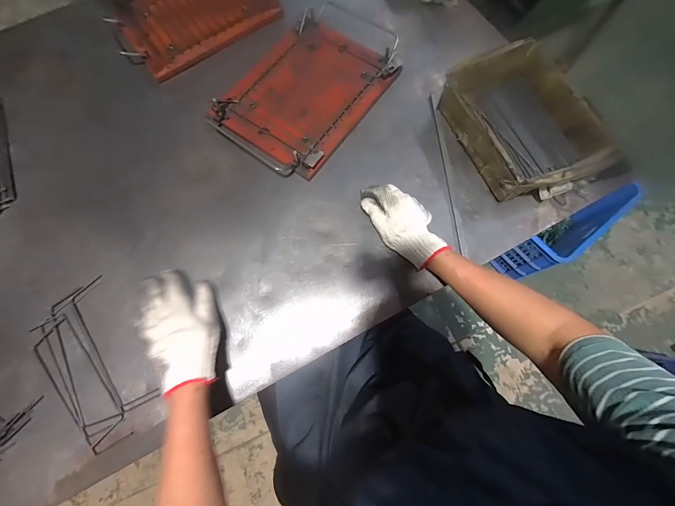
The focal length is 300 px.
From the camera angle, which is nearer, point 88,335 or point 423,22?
point 88,335

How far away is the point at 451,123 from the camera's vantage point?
1.822 ft

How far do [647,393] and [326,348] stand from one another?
349 millimetres

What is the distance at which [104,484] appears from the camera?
1010 millimetres

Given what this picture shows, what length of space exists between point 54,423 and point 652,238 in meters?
1.82

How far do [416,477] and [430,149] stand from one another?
48.6 centimetres

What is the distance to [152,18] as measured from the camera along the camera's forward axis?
0.65m

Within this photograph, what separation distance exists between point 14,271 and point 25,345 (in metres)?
0.13

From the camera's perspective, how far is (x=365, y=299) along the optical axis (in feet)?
1.60

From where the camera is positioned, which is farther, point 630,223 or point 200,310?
point 630,223

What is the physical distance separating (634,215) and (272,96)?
145.0 centimetres

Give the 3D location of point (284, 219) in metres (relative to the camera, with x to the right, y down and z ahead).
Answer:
(-0.091, -0.058, 0.517)

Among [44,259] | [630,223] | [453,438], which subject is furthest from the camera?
[630,223]

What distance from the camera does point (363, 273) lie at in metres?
0.50

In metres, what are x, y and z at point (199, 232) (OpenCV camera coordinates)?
(-0.236, -0.035, 0.517)

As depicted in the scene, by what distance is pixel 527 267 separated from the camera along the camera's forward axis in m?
1.04

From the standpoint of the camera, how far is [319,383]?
0.57 metres

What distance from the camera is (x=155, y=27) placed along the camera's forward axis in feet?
2.11

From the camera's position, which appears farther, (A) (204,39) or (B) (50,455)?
(A) (204,39)

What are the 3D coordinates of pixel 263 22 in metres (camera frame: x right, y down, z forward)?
(-0.156, -0.485, 0.636)

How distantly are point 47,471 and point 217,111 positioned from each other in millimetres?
611

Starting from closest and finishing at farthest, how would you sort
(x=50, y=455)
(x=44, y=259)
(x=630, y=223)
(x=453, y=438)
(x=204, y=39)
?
(x=453, y=438) < (x=50, y=455) < (x=44, y=259) < (x=204, y=39) < (x=630, y=223)

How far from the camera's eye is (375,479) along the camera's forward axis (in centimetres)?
29.9
